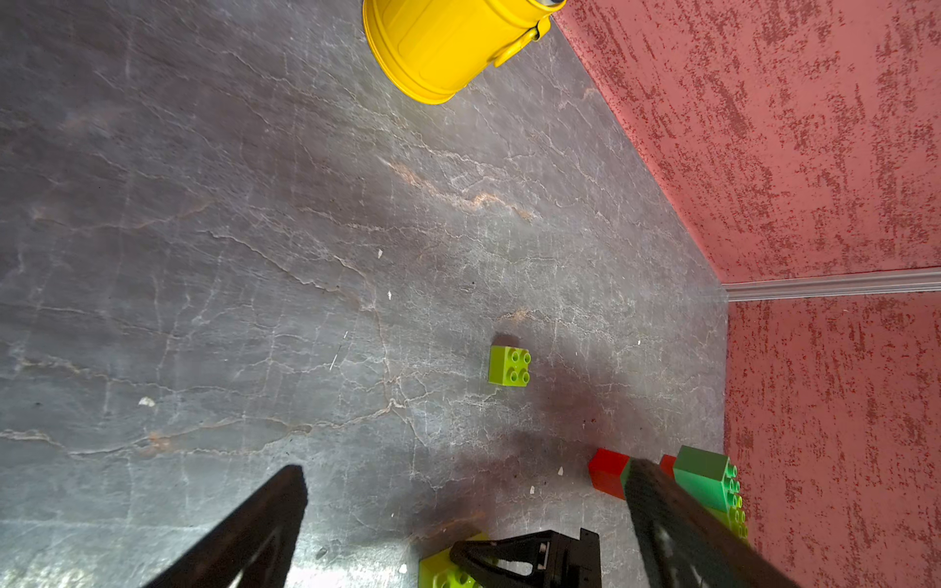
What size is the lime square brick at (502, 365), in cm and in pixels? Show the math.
True size ≈ 3.6 cm
Opposite edges: (489, 364), (528, 367)
Apparent size = √((528 − 489)² + (367 − 364)²) = 39 px
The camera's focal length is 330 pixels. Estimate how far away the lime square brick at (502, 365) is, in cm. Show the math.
Distance = focal length × true size / apparent size = 330 × 3.6 / 39 = 30.5 cm
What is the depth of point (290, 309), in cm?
20.0
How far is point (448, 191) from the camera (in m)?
0.285
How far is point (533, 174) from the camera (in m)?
0.364
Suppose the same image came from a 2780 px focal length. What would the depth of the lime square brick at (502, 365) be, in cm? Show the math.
Distance = focal length × true size / apparent size = 2780 × 3.6 / 39 = 256.6 cm
